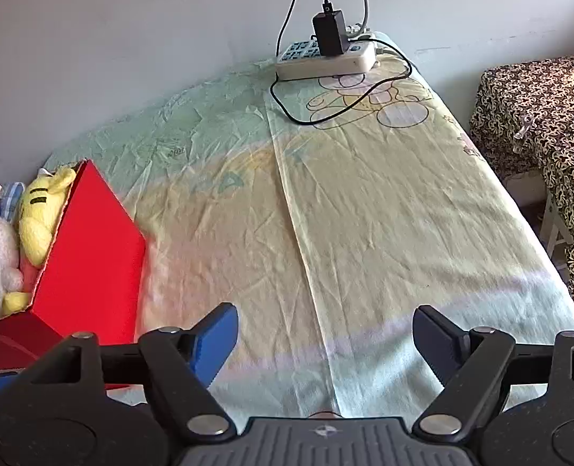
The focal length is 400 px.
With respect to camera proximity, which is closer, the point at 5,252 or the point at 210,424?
the point at 210,424

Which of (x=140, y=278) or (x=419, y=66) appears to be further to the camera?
(x=419, y=66)

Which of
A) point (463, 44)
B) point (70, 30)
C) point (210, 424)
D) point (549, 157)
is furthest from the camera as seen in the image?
point (463, 44)

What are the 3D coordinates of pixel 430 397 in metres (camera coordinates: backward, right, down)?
(-0.241, 0.094, 0.114)

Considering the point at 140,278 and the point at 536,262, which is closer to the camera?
the point at 536,262

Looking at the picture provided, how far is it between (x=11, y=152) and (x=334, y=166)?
0.823 m

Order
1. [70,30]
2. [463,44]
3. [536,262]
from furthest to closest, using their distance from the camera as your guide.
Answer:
[463,44] > [70,30] > [536,262]

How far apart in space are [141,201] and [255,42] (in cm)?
39.1

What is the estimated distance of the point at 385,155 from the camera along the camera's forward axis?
42.4 cm

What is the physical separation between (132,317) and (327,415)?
0.729 feet

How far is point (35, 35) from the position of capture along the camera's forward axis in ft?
2.010

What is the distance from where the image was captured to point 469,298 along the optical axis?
0.916ft

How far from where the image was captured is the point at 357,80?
1.829 feet

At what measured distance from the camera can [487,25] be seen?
677 millimetres

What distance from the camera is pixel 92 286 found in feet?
1.059

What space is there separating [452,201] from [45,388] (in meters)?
0.356

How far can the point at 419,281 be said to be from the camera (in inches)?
12.06

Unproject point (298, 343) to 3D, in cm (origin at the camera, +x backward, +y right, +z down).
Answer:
(-30.6, 0.8, 8.7)

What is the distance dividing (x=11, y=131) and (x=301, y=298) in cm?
83.9

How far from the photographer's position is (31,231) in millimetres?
277

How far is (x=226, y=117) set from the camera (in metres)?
0.605

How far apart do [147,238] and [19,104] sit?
0.582m

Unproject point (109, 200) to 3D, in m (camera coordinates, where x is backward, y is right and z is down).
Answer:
(-0.395, -0.191, -0.033)
